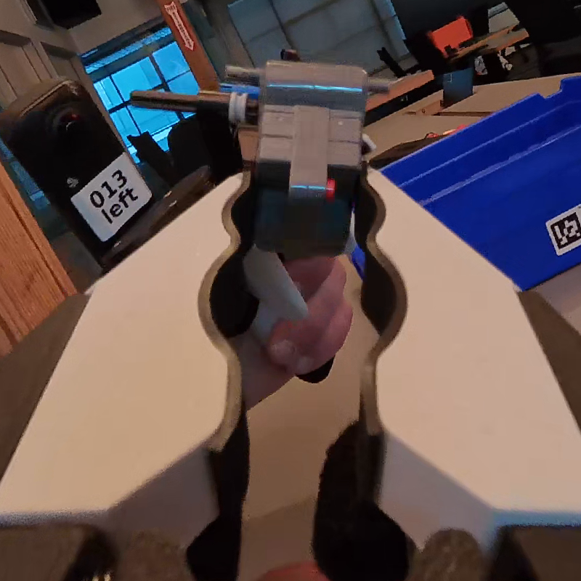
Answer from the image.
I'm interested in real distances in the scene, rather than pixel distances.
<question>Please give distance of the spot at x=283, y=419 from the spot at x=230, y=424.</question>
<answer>Close to 382 millimetres.</answer>
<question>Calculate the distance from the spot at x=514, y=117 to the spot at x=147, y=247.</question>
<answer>About 589 millimetres.</answer>
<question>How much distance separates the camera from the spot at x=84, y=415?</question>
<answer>About 76 millimetres.</answer>
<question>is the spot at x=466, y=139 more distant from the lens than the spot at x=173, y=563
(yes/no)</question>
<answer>Yes.</answer>
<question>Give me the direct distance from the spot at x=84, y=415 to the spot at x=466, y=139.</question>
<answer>Straight line: 595 millimetres.</answer>
